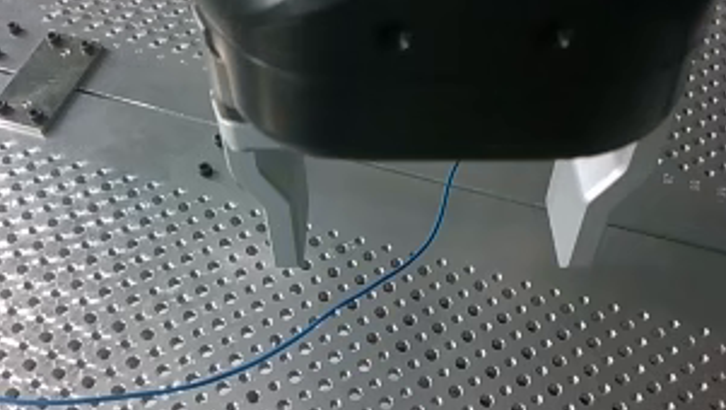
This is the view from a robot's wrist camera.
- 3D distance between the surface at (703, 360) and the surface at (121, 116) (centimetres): 45.8
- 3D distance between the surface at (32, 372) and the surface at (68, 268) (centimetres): 7.5
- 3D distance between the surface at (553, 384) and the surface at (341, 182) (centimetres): 21.0
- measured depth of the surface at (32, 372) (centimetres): 45.8
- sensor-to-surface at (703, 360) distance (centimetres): 47.6
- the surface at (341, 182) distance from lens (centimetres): 55.0
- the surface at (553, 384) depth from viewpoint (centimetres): 46.2
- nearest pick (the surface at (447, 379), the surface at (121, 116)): surface at (447, 379)
